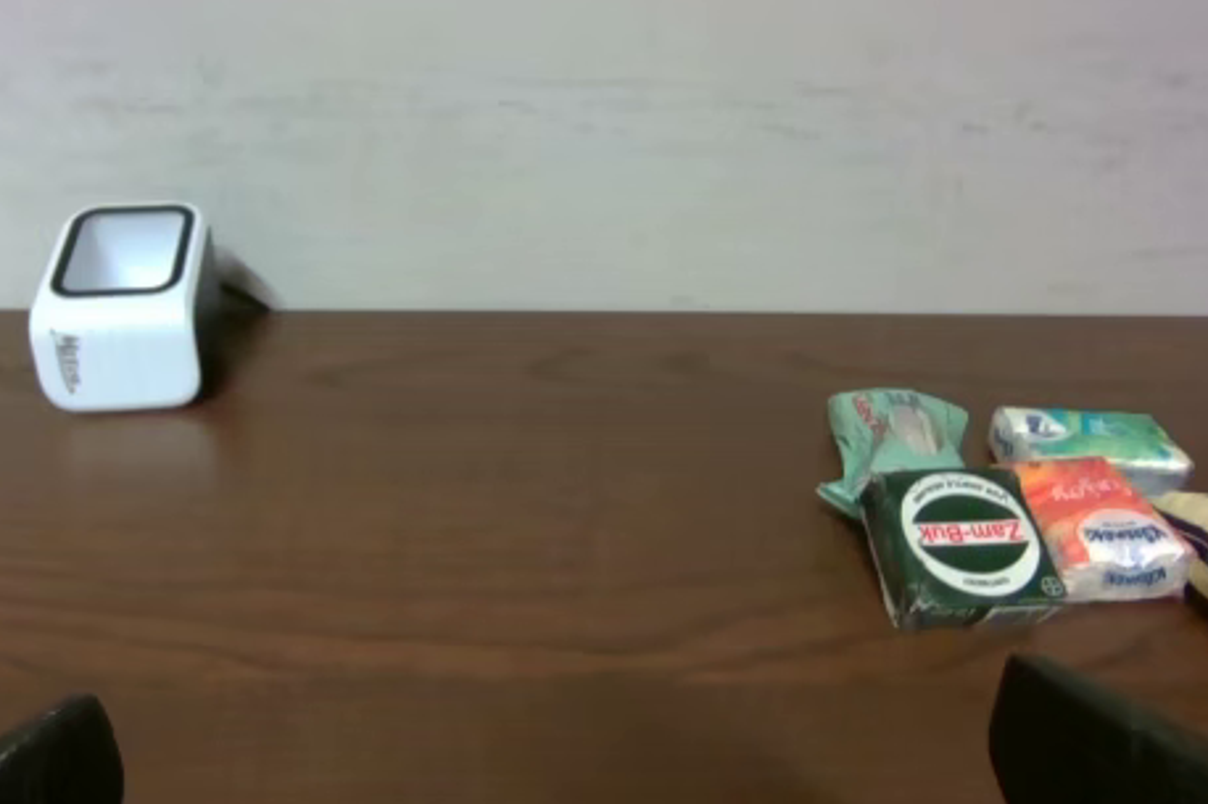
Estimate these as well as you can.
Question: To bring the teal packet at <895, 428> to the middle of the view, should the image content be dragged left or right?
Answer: left

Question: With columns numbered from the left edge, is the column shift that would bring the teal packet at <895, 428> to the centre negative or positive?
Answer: negative

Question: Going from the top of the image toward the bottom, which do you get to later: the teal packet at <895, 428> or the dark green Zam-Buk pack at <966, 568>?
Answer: the dark green Zam-Buk pack

